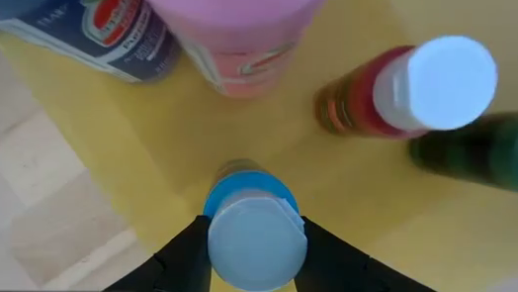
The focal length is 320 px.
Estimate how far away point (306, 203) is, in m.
0.20
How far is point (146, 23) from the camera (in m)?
0.12
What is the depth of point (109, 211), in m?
0.21
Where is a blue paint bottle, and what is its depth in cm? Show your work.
Pixel: (254, 231)
Endpoints: (207, 231), (302, 220)
Size in the image = √((302 − 207)² + (231 − 220)²) = 96 px
True size ≈ 2.6 cm
Distance = focal length × true size / size in the image = 320 × 2.6 / 96 = 8.7 cm
